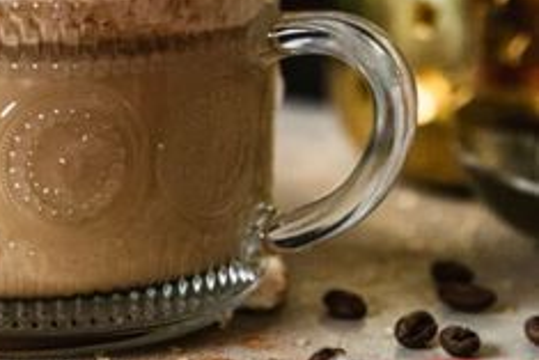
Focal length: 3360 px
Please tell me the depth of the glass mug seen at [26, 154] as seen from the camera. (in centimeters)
57.2 centimeters.
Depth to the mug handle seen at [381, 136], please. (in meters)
0.601 meters.
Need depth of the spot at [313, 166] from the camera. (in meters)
0.721 meters.
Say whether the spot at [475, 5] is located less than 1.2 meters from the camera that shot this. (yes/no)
Yes.
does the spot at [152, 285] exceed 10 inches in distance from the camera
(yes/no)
Yes.
